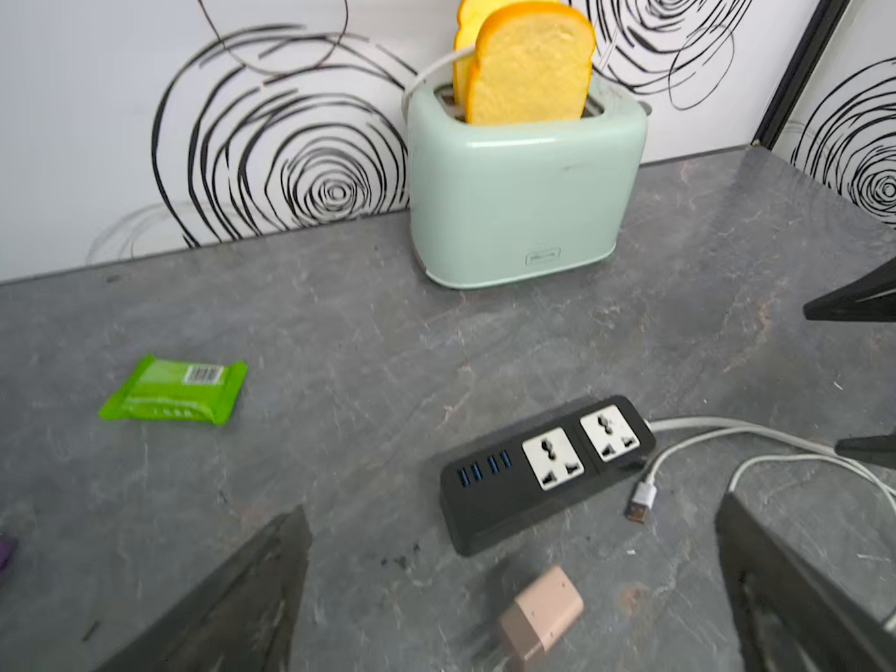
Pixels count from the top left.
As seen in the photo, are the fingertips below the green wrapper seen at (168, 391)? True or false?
true
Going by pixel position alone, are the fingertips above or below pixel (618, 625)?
above
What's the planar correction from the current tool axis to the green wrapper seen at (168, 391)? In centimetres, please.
left: 25.6 centimetres, down: 13.0 centimetres
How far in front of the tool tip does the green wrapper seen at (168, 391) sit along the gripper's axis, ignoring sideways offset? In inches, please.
7.8 inches
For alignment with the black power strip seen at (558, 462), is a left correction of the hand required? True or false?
false
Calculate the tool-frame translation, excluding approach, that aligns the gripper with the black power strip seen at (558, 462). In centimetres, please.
right: 3.5 centimetres, down: 15.8 centimetres
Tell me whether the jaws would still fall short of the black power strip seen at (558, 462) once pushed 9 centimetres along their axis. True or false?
true
